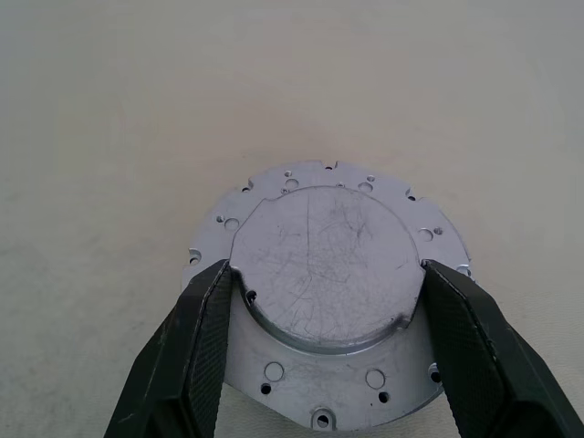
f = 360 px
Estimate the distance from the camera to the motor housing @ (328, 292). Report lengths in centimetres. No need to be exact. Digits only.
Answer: 9
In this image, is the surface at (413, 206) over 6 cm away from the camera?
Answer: Yes
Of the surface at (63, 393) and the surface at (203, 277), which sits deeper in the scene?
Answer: surface at (63, 393)
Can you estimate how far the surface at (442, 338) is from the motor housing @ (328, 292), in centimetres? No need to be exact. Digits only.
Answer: 3
